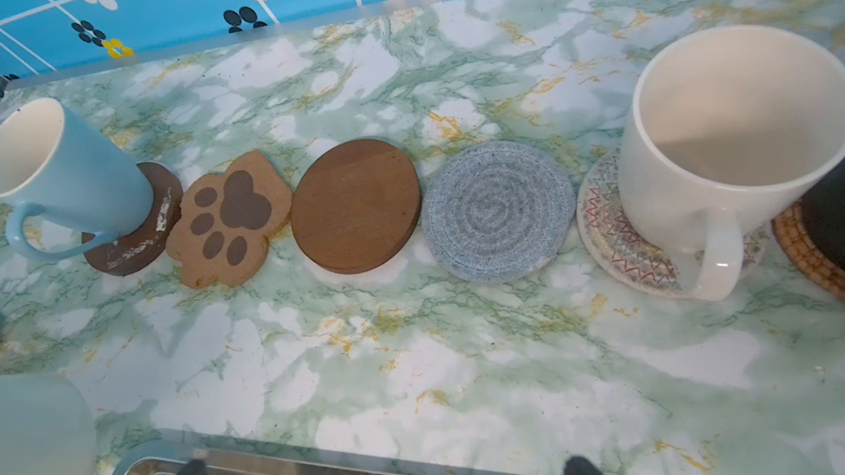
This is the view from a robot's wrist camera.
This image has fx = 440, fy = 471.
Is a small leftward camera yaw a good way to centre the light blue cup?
yes
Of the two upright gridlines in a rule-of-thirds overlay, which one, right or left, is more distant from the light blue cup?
right
